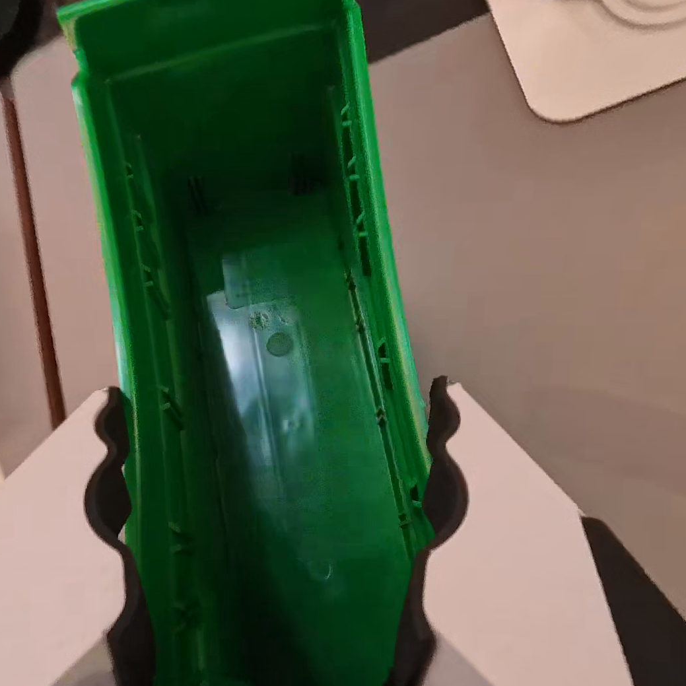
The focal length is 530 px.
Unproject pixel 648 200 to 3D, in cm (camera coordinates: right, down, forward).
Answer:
(21.4, -9.4, 44.4)

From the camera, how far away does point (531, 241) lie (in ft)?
1.46

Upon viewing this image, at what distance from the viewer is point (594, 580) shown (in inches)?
3.03

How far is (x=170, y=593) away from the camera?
0.479 feet

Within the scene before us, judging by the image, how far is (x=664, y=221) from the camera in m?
0.44

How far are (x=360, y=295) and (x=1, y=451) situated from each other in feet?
1.33

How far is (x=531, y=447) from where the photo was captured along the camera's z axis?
394mm

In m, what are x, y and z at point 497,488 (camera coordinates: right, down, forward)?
(0.027, 0.027, 0.096)

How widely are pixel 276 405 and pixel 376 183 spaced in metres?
0.11

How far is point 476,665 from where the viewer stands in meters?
0.06

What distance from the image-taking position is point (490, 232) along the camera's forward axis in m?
0.45

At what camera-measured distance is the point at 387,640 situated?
0.20m

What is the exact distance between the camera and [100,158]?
184 millimetres

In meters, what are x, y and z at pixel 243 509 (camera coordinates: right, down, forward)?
(-0.044, 0.074, 0.219)
